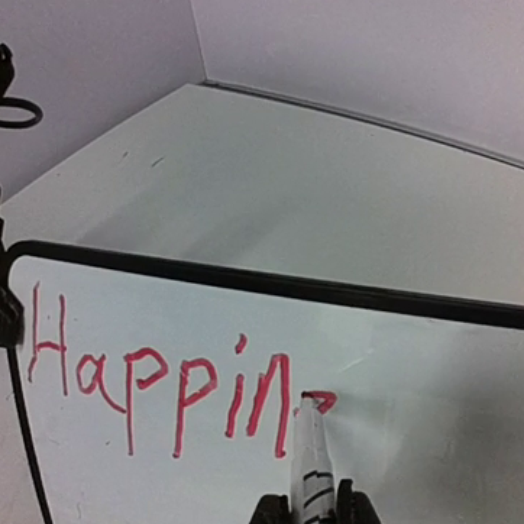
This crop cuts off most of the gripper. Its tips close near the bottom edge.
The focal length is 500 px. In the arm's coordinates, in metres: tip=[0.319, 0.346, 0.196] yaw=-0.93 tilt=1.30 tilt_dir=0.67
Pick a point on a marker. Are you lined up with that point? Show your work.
Marker: pixel (313, 474)
Where the gripper would land if lowered vertically: below the picture
Error right in the picture ≈ -0.002 m
Error up in the picture ≈ 0.010 m
Picture right, in the arm's axes = (cos(yaw), sin(yaw)) = (cos(-0.93), sin(-0.93)) = (0.598, -0.802)
Picture up, in the arm's axes = (-sin(yaw), cos(yaw)) = (0.802, 0.598)
Move = error right × picture right + error up × picture up = -0.002 × (0.598, -0.802) + 0.010 × (0.802, 0.598) = (0.007, 0.008) m
Goal = tip + move = (0.319, 0.346) + (0.007, 0.008) = (0.326, 0.354) m
Distance to move = √(0.007² + 0.008²) = 0.011 m
Lined up (within 0.02 m)? 0.011 < 0.02, so yes
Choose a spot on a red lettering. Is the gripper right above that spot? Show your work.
Red lettering: pixel (184, 401)
Where the gripper would land if lowered vertically: below the picture
Error right in the picture ≈ -0.049 m
Error up in the picture ≈ 0.053 m
Picture right, in the arm's axes = (cos(yaw), sin(yaw)) = (cos(-0.93), sin(-0.93)) = (0.598, -0.802)
Picture up, in the arm's axes = (-sin(yaw), cos(yaw)) = (0.802, 0.598)
Move = error right × picture right + error up × picture up = -0.049 × (0.598, -0.802) + 0.053 × (0.802, 0.598) = (0.013, 0.071) m
Goal = tip + move = (0.319, 0.346) + (0.013, 0.071) = (0.332, 0.417) m
Distance to move = √(0.013² + 0.071²) = 0.072 m
Lined up (within 0.02 m)? 0.072 ≥ 0.02, so no
